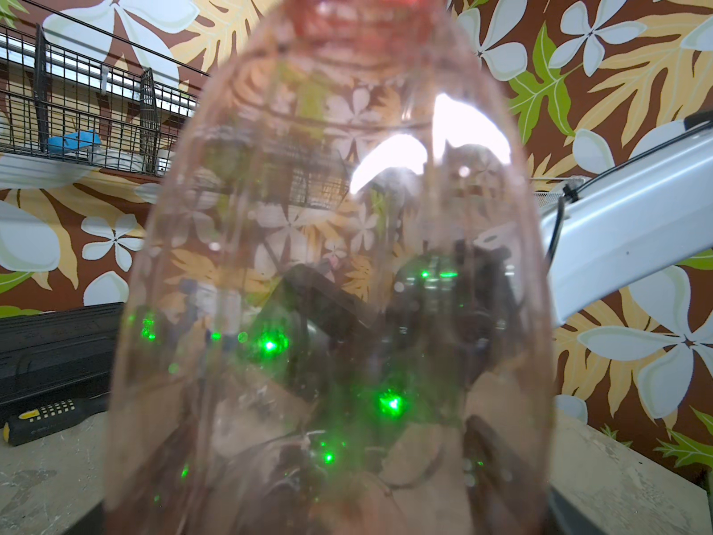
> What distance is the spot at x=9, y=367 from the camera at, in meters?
The spot at x=9, y=367 sits about 0.289m away.
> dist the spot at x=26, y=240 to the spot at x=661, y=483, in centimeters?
Best guess: 101.3cm.
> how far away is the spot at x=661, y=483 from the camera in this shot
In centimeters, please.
Estimated at 49.2cm.
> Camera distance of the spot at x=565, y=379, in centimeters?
Depth: 68.3cm.
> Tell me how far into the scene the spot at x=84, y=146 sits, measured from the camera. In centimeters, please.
About 34.6cm from the camera.
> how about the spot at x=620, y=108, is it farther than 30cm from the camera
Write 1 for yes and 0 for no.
1
